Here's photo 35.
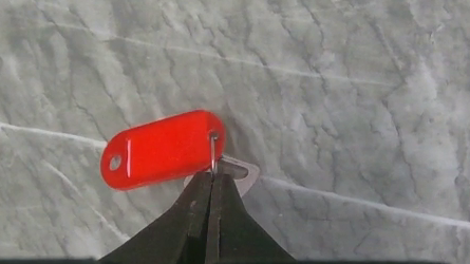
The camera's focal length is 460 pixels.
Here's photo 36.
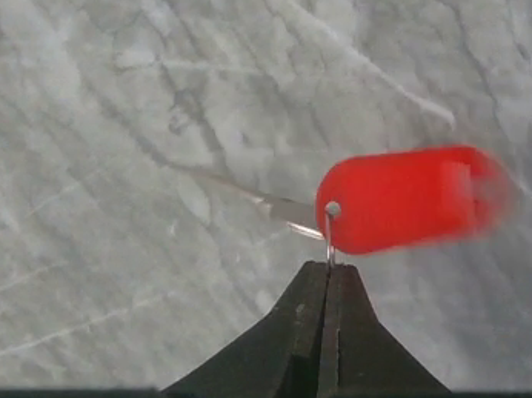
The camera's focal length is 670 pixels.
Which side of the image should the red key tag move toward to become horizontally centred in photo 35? right
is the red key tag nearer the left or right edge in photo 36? right
